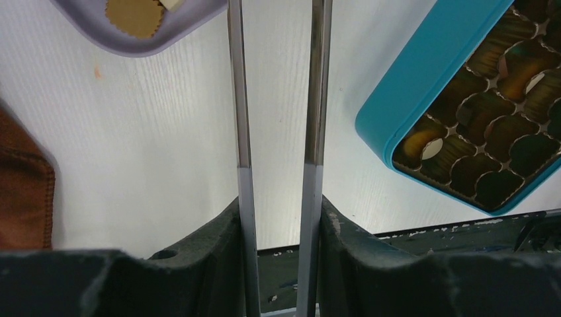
### What is the projected distance from the fingertips to the lilac tray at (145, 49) along the approach direction?
9.1 centimeters

### Determine if the brown cloth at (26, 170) is positioned left of the end effector. Reply YES or NO.
YES

### Please estimate how far the brown cloth lies ahead of the gripper tips along its pointing axis.
4.7 centimeters

